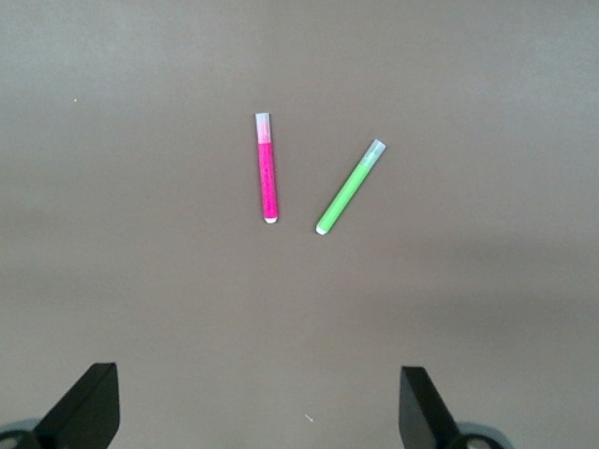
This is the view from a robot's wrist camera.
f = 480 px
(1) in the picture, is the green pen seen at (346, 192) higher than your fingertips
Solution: yes
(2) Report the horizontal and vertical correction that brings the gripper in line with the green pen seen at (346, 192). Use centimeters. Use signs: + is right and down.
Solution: (7.6, -2.5)
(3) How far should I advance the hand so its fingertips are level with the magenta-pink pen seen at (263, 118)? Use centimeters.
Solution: 42.4
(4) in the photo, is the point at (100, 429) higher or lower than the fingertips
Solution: lower
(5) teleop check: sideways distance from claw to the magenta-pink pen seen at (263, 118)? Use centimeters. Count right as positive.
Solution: -2.3
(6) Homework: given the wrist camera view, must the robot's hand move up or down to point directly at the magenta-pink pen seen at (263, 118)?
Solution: up
